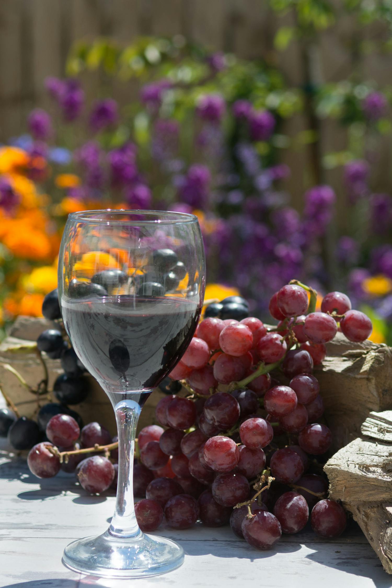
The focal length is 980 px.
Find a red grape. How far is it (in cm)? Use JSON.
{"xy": [291, 512], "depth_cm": 51.9}
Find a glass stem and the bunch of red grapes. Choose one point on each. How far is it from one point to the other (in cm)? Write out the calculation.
Glass stem: at (125, 465), depth ≈ 49.9 cm
Bunch of red grapes: at (232, 427), depth ≈ 55.4 cm
Offset in the image plane ≈ 5.8 cm
Depth offset = 55.4 - 49.9 = 5.5 cm
Total distance = sqrt(offset in the image plane^2 + depth offset^2) = sqrt(5.8^2 + 5.5^2) = 8.0 cm
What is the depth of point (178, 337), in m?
0.503
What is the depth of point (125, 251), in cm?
48.3
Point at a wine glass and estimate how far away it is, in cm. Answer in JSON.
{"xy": [128, 348], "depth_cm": 49.0}
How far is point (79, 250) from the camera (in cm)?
49.4
